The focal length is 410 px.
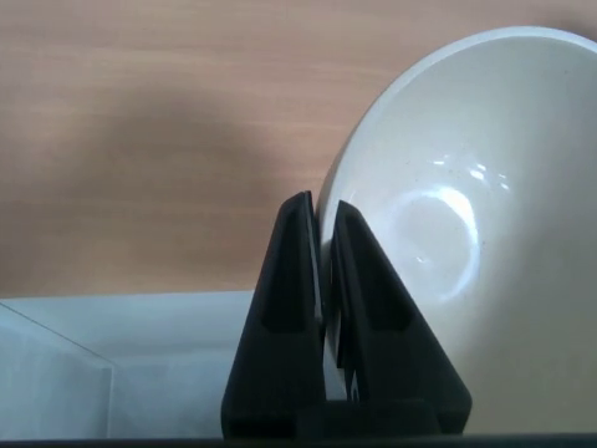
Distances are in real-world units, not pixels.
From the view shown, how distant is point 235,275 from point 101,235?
10.8cm

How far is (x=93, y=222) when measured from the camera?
312 mm

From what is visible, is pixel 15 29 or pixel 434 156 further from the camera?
pixel 15 29

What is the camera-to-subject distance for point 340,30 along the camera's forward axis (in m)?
0.428

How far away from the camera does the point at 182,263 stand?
0.315 metres

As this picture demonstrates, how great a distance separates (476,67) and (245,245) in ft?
0.758

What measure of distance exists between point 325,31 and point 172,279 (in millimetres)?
295

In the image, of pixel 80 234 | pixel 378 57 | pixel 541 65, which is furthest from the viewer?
pixel 378 57

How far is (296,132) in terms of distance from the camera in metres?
0.376

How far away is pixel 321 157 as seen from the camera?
0.371 metres

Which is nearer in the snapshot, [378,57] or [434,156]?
[434,156]

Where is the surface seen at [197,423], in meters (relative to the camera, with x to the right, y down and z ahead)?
(-0.223, 0.440, 0.884)

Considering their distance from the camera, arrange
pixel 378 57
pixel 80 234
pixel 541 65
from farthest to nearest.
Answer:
pixel 378 57
pixel 80 234
pixel 541 65

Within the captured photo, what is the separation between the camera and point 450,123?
15.6cm

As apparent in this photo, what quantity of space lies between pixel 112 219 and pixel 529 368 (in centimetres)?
28.9

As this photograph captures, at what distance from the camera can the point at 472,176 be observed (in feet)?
0.566

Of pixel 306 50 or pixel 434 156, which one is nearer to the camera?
pixel 434 156

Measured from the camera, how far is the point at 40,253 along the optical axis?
0.972 feet

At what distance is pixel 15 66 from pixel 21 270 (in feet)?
0.592

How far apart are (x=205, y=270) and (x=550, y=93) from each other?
0.249m

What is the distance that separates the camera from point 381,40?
43.4 centimetres

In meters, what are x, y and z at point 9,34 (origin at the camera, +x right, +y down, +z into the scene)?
(-0.252, -0.165, 0.348)

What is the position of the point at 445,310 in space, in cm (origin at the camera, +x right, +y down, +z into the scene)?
(6.4, 3.8, 17.9)
